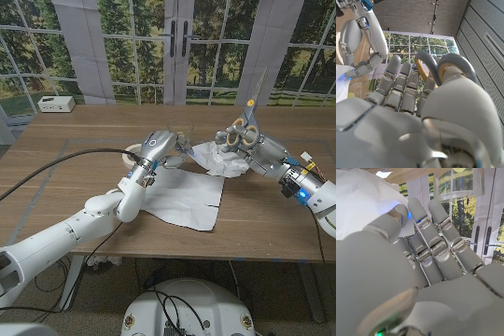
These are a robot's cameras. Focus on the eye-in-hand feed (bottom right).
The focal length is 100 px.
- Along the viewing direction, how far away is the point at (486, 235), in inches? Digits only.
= 17.4
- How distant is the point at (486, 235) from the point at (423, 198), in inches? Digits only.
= 14.7
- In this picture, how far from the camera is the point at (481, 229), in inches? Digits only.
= 17.7
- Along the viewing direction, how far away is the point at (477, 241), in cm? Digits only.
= 47.7
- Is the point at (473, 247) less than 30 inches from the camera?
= yes
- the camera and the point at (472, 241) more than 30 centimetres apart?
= yes
